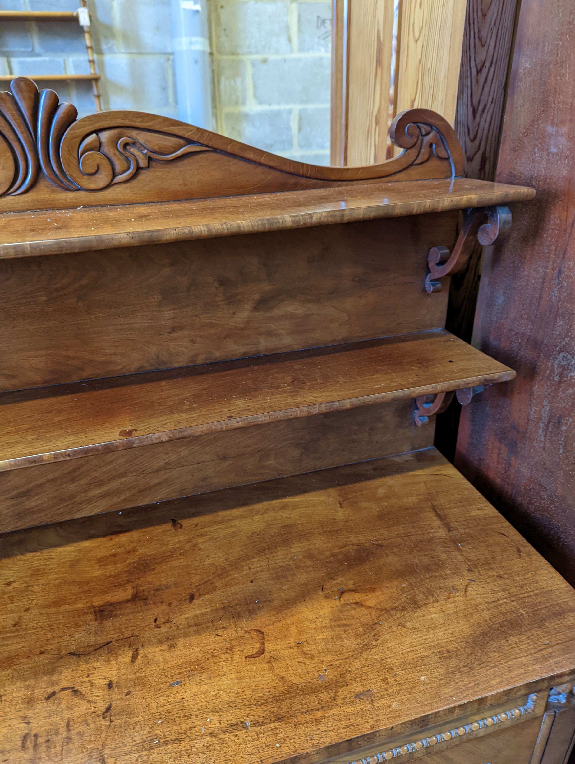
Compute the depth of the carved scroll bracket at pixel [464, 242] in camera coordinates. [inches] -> Along the camera's viewing axis, the carved scroll bracket at pixel [464, 242] is 37.4in out.
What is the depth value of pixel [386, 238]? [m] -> The distance between the lens and pixel [386, 238] is 0.995m.
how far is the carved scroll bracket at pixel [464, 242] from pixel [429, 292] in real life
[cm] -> The distance from pixel [429, 292] to the carved scroll bracket at pixel [464, 242] is 11.6cm.
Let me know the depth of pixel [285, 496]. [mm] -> The z-distance from the camera to pixel [285, 496] is 1057mm.
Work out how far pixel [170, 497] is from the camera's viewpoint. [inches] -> The z-distance from the camera to pixel [170, 497] is 41.6in.
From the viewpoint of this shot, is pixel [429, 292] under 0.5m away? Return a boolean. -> false
